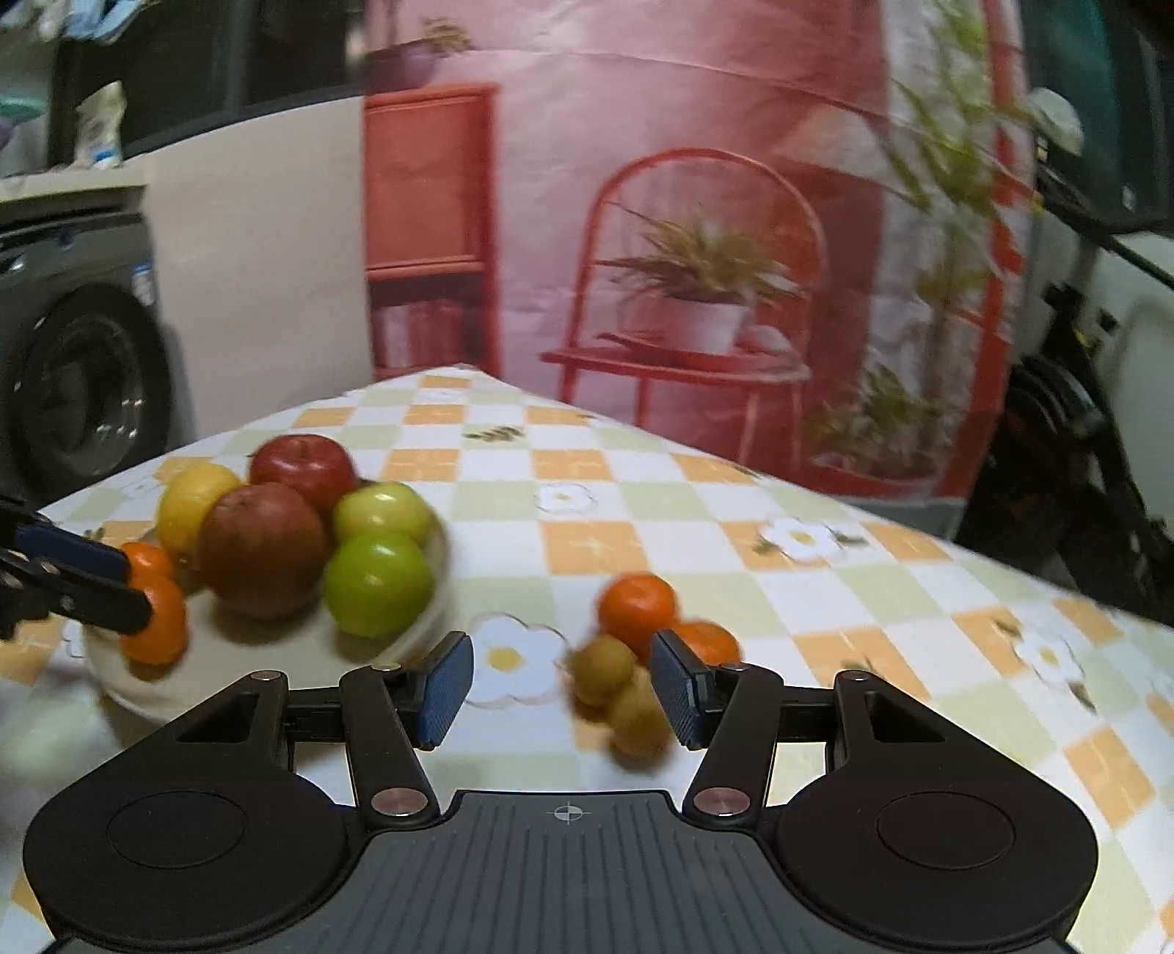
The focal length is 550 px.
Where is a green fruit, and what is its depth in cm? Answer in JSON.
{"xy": [381, 584], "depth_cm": 21.0}
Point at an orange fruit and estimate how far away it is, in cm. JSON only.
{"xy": [161, 643], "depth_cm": 18.8}
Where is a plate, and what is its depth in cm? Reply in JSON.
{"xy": [230, 647], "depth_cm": 21.4}
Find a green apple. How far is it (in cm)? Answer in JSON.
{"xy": [393, 508], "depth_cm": 25.2}
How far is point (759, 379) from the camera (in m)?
0.87
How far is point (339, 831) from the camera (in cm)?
4.9
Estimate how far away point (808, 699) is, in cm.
8.6
